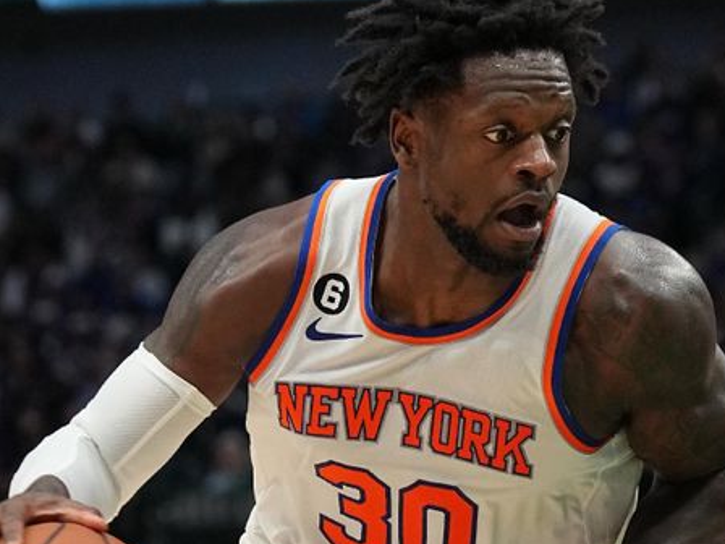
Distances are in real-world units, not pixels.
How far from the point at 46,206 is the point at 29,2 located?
3.58 meters

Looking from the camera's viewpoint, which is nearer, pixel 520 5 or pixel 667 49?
pixel 520 5

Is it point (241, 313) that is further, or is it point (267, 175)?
point (267, 175)

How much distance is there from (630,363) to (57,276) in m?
16.5

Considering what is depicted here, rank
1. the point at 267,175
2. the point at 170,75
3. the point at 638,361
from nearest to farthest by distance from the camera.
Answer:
the point at 638,361 → the point at 267,175 → the point at 170,75

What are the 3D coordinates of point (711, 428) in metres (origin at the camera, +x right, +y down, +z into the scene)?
(0.76, 0.34, 4.66)

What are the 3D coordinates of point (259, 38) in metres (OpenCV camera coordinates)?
(-1.24, -2.83, 25.53)

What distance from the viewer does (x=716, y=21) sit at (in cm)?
2412

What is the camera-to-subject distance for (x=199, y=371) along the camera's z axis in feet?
16.2

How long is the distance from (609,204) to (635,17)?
527 cm

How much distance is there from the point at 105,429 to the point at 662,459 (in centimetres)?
129

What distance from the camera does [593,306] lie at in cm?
464

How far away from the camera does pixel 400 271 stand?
4851 millimetres

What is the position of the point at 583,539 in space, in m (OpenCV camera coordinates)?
(0.50, 0.61, 4.86)

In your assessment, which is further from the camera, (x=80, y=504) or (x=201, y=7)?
(x=201, y=7)

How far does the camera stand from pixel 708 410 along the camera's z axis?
183 inches

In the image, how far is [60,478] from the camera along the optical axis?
4.82 meters

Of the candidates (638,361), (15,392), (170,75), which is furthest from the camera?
(170,75)

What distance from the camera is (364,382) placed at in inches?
189

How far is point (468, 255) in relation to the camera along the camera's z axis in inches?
184

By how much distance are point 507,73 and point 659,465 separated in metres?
0.94

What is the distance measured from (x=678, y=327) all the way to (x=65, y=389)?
13.7 metres

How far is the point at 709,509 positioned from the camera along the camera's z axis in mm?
4696
